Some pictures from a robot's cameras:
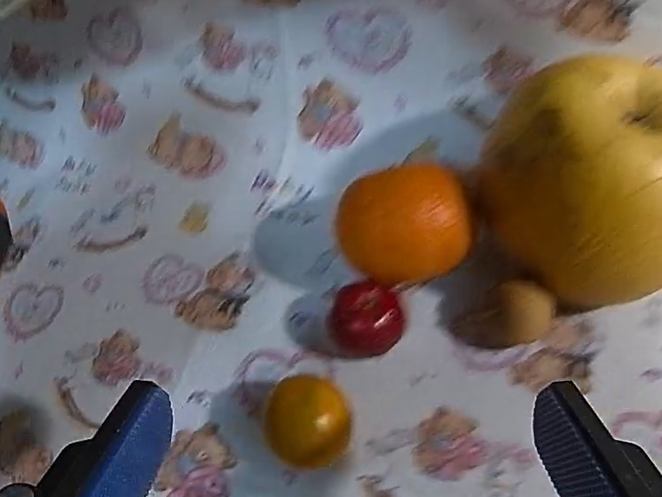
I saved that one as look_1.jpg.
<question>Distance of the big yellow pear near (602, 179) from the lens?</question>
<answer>5.7 in</answer>
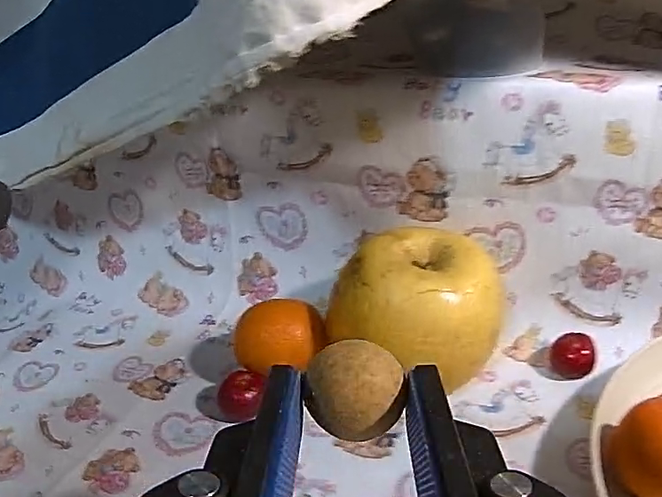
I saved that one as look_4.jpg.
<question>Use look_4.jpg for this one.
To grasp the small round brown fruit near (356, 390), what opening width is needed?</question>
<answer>0.8 in</answer>
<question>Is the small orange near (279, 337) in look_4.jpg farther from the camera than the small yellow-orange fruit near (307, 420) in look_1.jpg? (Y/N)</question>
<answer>Y</answer>
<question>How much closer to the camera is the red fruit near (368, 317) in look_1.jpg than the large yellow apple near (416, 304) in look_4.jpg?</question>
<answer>2.3 in</answer>
